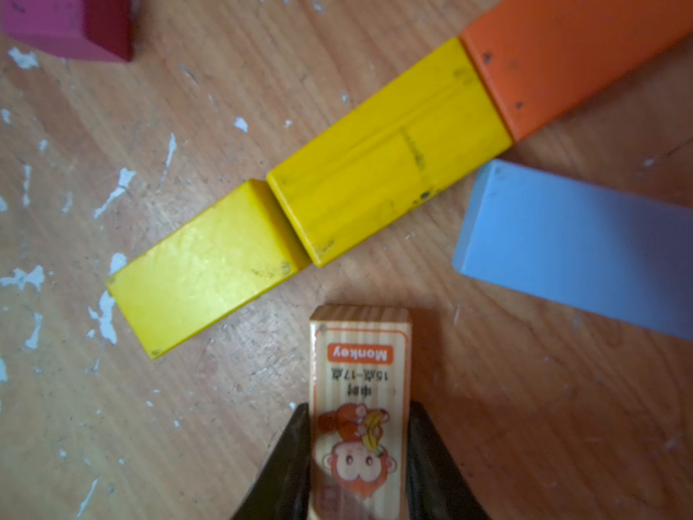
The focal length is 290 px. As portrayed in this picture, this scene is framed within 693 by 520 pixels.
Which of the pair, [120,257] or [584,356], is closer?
[584,356]

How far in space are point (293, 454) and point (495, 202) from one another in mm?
78

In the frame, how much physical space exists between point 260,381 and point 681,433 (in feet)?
0.448

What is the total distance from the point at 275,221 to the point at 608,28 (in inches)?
3.61

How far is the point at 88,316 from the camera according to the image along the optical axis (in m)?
0.118

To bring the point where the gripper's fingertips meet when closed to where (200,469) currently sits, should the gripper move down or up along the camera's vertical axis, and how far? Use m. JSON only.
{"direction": "down", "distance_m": 0.028}

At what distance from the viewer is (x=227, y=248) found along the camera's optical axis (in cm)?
8.7

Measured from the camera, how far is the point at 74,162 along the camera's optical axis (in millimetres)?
109

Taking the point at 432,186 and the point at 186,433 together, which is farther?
the point at 186,433

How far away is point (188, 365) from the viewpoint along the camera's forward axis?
0.371 feet

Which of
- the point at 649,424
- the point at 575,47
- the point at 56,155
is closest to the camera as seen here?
the point at 575,47

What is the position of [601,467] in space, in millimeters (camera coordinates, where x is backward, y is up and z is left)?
(-91, -62, -82)

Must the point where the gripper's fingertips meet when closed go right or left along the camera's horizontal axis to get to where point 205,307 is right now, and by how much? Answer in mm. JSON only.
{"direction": "left", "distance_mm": 48}

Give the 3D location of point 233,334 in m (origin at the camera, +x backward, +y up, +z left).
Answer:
(-0.108, -0.025, 0.040)

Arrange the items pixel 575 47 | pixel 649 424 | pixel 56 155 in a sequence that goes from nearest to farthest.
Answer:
1. pixel 575 47
2. pixel 649 424
3. pixel 56 155

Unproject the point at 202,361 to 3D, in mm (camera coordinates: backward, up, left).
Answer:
(-112, -35, 53)

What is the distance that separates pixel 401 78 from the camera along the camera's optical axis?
0.072 meters

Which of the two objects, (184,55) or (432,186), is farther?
(184,55)

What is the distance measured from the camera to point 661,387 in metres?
0.085

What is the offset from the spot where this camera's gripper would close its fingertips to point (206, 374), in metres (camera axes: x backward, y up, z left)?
(-0.016, 0.009, 0.057)

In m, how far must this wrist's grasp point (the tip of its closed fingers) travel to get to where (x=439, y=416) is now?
0.027

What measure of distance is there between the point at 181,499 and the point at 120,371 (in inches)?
2.13

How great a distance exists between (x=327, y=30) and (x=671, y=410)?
0.495 feet

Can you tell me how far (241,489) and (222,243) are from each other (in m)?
0.093

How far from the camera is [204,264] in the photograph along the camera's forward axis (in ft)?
0.291

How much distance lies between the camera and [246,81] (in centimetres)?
9.4

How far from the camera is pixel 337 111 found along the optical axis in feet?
0.297
